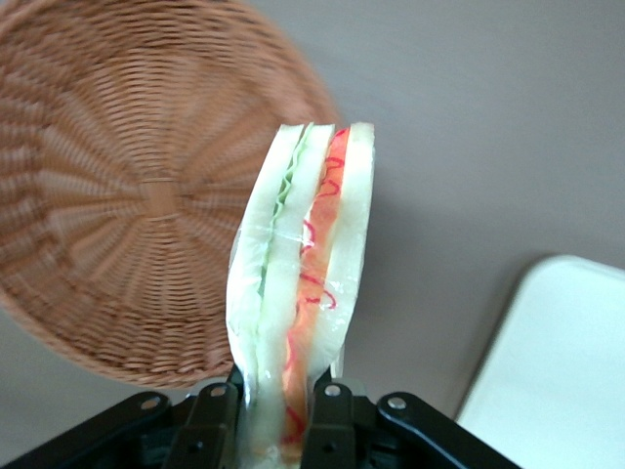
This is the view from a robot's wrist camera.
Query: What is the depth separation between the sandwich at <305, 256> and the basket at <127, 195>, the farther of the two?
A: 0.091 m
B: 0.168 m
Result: B
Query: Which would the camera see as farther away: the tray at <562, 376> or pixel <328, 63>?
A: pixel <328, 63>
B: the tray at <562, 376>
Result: B
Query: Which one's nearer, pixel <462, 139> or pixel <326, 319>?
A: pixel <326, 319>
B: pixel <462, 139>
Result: A
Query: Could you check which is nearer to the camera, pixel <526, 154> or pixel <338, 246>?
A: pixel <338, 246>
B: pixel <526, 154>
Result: A
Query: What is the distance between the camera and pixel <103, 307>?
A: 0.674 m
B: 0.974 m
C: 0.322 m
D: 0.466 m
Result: C
